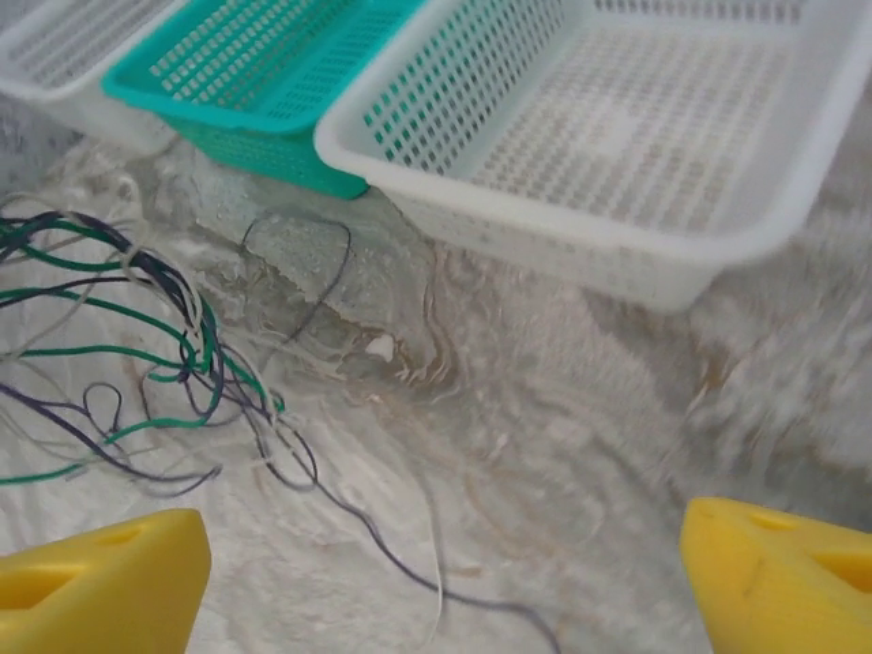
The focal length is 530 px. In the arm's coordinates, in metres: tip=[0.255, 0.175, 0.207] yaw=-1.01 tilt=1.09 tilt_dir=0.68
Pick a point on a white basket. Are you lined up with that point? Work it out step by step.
White basket: at (631, 149)
Going straight down, the gripper lands at: (539, 641)
Gap right in the image ≈ 0.107 m
Gap up in the image ≈ 0.302 m
Image right, in the arm's axes = (cos(yaw), sin(yaw)) = (cos(-1.01), sin(-1.01)) = (0.532, -0.847)
Image up, in the arm's axes = (-sin(yaw), cos(yaw)) = (0.847, 0.532)
Move = gap right × image right + gap up × image up = 0.107 × (0.532, -0.847) + 0.302 × (0.847, 0.532) = (0.313, 0.070) m
New position = tip + move = (0.255, 0.175) + (0.313, 0.070) = (0.568, 0.245) m
Length of the move = √(0.313² + 0.070²) = 0.321 m
Lined up (within 0.02 m)? 0.321 ≥ 0.02, so no
